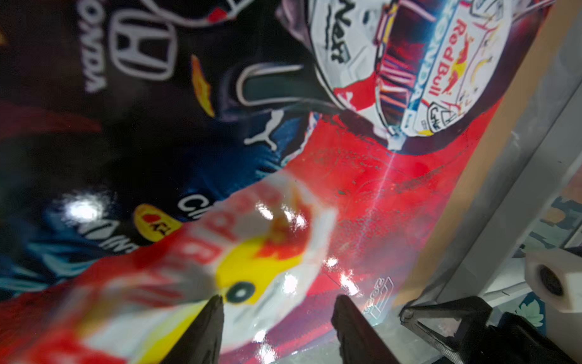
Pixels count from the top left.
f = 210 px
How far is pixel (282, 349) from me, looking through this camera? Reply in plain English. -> From the lens, pixel (282, 349) is about 144 millimeters away.
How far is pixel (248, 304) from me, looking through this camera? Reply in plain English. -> From the lens, pixel (248, 304) is about 111 millimeters away.
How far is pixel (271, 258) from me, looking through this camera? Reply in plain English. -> From the lens, pixel (271, 258) is about 105 millimeters away.
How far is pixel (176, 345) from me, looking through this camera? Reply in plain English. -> From the lens, pixel (176, 345) is about 64 millimeters away.
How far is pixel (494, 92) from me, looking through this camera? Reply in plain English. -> From the lens, pixel (494, 92) is about 134 millimeters away.
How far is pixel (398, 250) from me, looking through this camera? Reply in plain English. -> From the lens, pixel (398, 250) is about 161 millimeters away.
